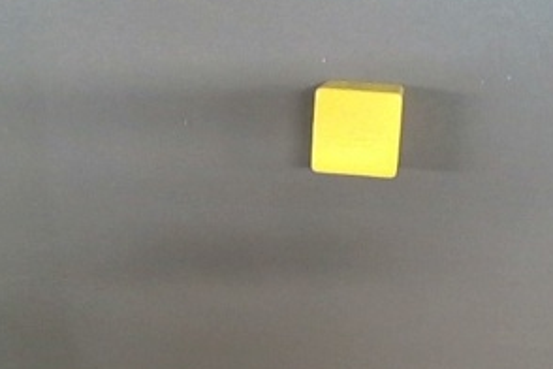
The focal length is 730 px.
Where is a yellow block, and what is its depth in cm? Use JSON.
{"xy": [358, 117], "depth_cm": 41.9}
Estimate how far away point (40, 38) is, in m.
0.47
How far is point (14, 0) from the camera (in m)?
0.47
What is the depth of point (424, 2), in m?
0.44
